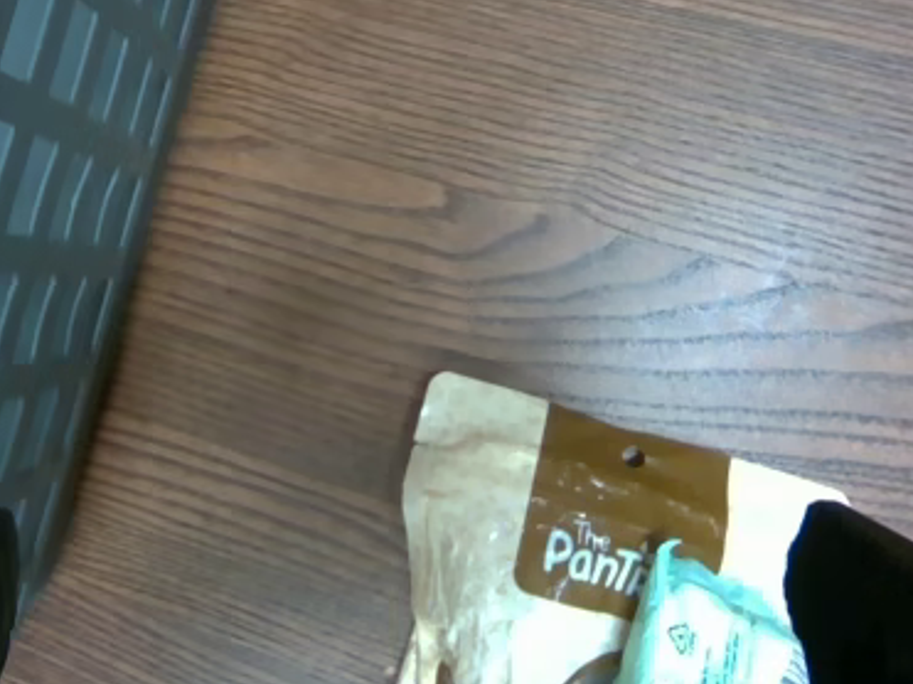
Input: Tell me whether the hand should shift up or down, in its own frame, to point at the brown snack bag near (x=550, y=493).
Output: Down.
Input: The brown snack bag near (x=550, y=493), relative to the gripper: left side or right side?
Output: Right.
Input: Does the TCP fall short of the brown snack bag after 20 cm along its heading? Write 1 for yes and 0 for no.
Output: 0
